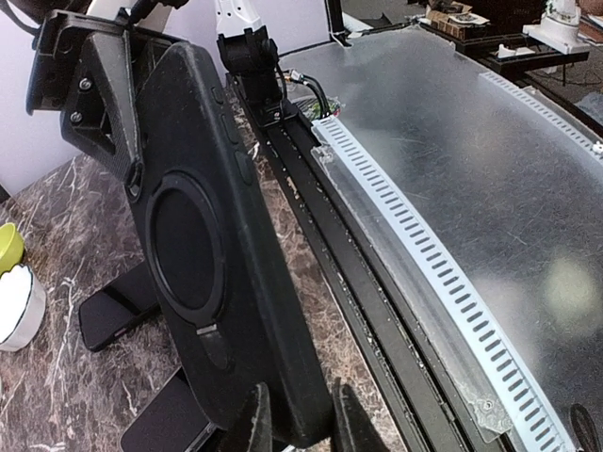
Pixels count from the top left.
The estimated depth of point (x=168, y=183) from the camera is 11.0 cm.
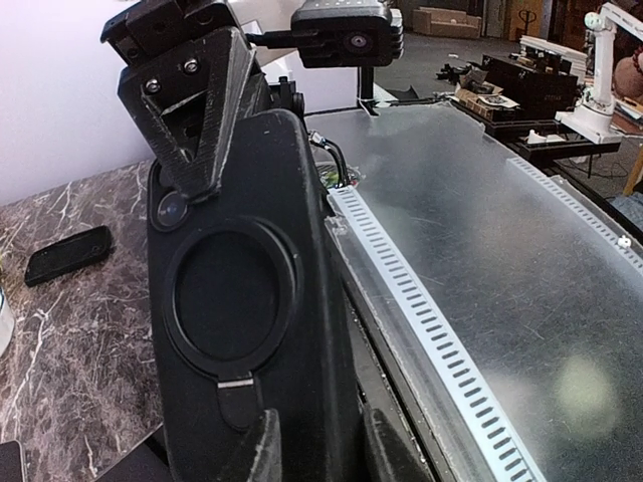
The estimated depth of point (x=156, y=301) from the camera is 12.3 cm.
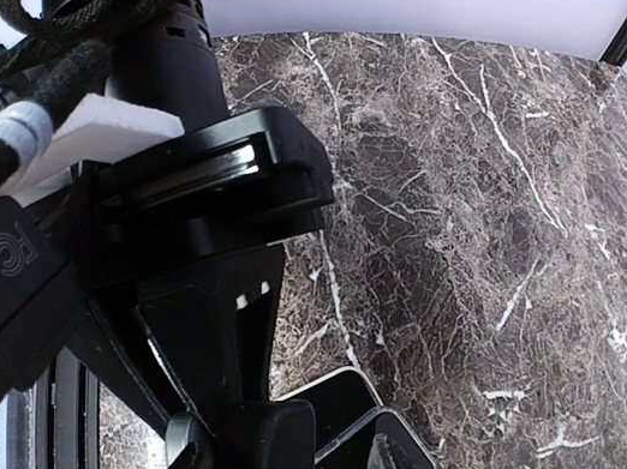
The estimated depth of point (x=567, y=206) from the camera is 37.0 cm.
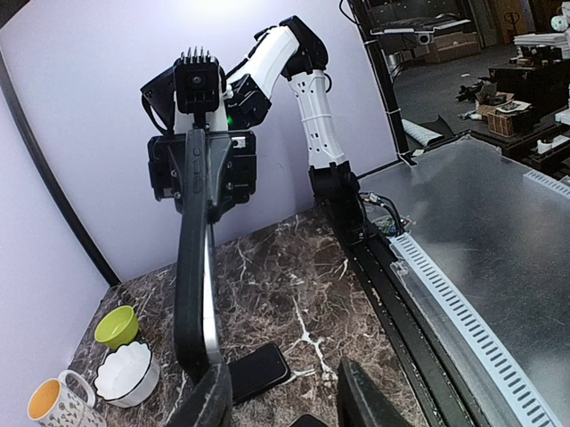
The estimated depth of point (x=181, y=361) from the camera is 10.0 cm.
